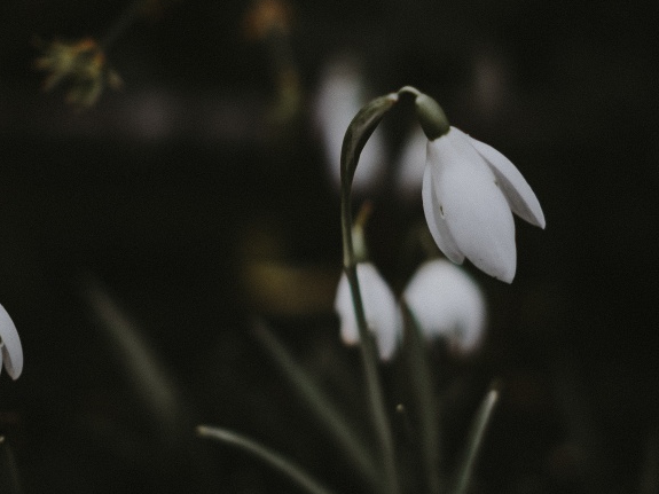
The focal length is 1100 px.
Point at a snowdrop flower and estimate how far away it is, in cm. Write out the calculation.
Location: (472, 196)
Endpoints: (422, 94), (511, 277)
Apparent size = √((511 − 422)² + (277 − 94)²) = 203 px
Physical size ≈ 2.5 cm
Distance from the camera = focal length × physical size / apparent size = 1100 × 2.5 / 203 = 13.5 cm
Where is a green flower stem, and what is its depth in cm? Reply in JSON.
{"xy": [350, 267], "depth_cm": 14.9}
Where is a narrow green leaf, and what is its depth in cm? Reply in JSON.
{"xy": [423, 404], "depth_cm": 17.7}
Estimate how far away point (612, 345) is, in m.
0.307
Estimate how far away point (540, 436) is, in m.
0.249
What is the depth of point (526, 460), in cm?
23.9
